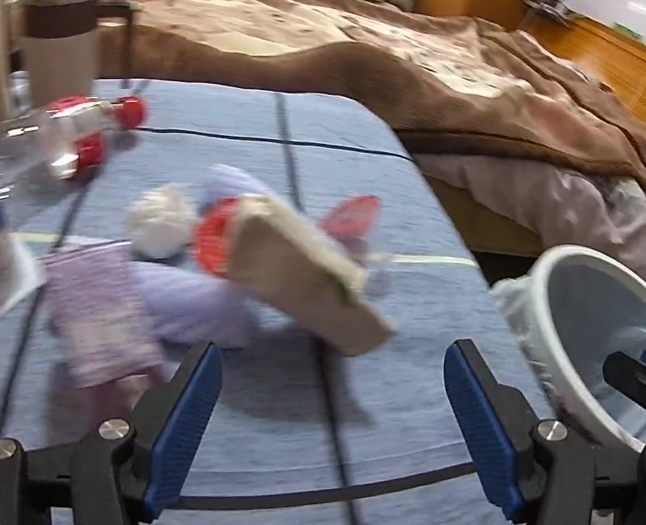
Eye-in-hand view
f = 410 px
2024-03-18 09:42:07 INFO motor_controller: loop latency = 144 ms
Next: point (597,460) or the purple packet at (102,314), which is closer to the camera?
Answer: point (597,460)
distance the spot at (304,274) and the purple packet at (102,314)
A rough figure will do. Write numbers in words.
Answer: eighty-five millimetres
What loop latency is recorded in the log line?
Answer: The recorded loop latency is 144 ms.
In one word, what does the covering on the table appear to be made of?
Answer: Fabric
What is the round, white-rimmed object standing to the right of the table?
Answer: A waste bin
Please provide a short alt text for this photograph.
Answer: A robotic gripper's two jaws reach towards a blurred cluster of small items on a blue surface, with a bed in the background.
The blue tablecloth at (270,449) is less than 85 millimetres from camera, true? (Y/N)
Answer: N
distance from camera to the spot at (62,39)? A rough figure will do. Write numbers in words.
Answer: two hundred sixty-nine millimetres
